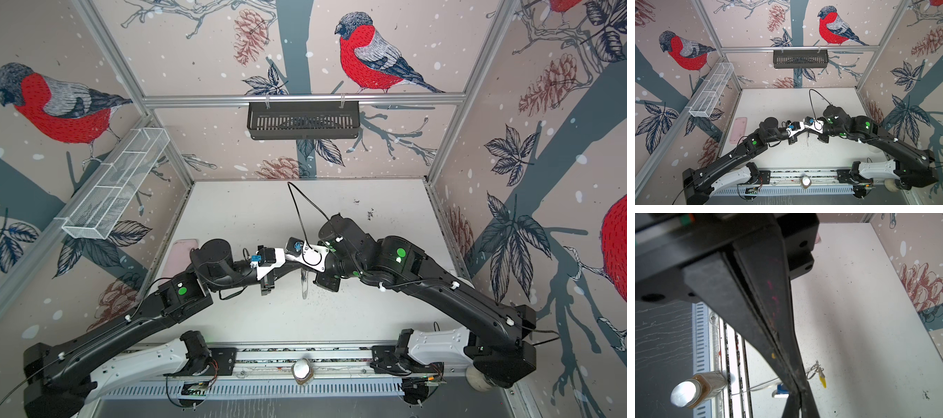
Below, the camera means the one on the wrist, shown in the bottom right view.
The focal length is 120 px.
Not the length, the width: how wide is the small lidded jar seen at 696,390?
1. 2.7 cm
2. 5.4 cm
2
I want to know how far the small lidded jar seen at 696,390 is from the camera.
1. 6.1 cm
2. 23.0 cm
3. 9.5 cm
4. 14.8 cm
2
